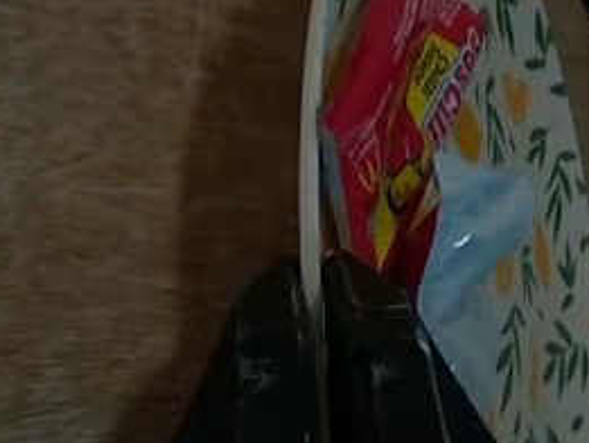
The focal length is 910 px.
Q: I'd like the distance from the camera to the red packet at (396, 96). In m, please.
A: 0.152 m
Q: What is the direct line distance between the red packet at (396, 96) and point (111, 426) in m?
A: 0.072 m
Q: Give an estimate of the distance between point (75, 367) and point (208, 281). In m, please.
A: 0.034 m
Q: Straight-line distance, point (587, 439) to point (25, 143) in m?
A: 0.174 m
